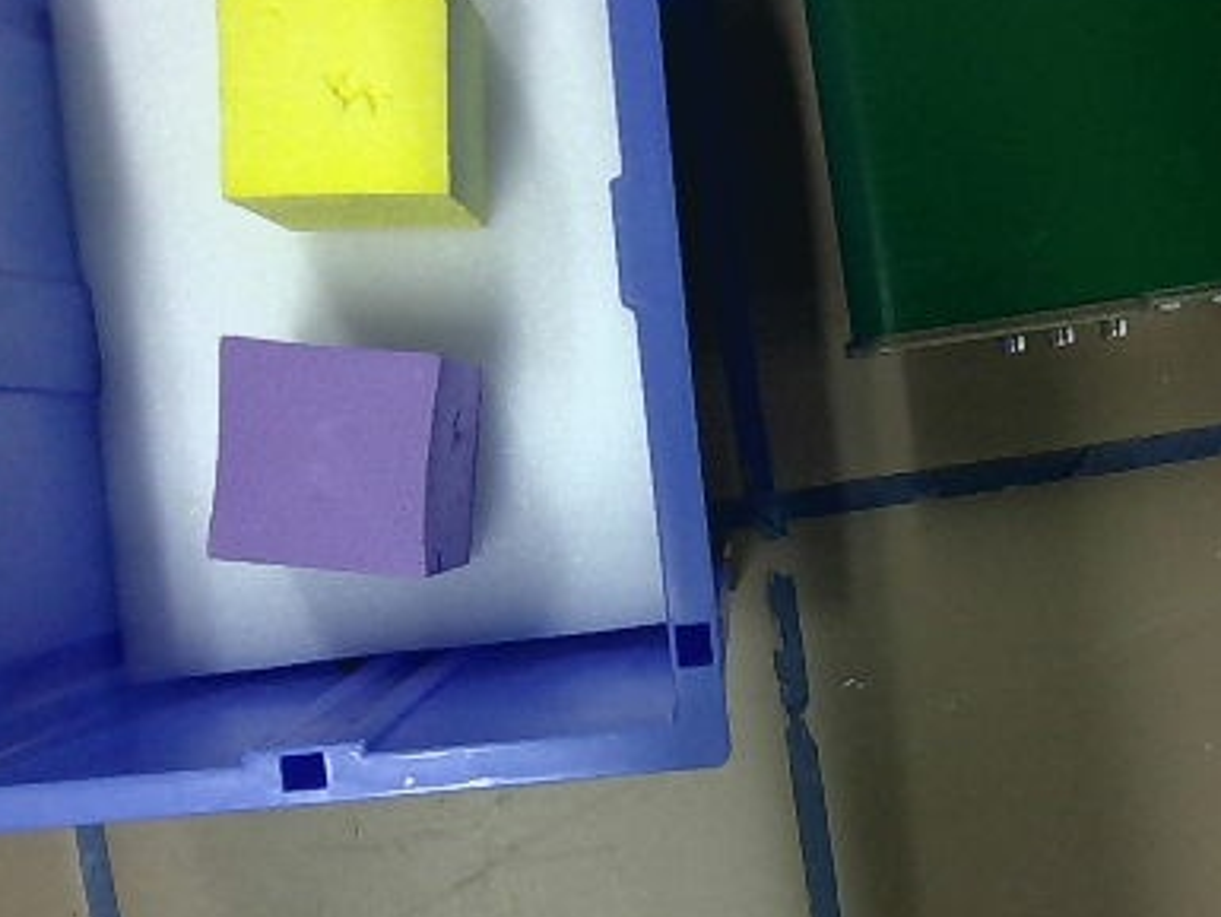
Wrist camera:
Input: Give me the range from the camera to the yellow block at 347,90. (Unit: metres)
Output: 0.383 metres
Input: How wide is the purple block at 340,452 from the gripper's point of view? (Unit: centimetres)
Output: 7.4 centimetres
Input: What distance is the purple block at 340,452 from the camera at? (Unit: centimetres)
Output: 39.3 centimetres
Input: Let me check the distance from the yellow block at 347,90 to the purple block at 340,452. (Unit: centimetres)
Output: 9.4 centimetres
